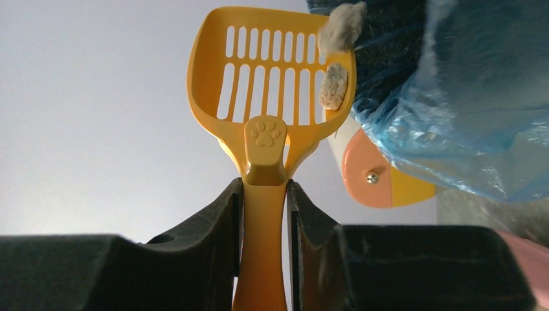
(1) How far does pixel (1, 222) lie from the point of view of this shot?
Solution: 739 mm.
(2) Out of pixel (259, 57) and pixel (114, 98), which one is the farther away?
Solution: Pixel (114, 98).
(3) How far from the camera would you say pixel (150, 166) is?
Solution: 684 mm.
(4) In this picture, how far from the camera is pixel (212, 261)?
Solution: 70 mm.
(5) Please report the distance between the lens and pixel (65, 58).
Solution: 581 mm.
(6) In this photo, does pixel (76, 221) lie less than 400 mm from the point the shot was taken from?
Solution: Nope.
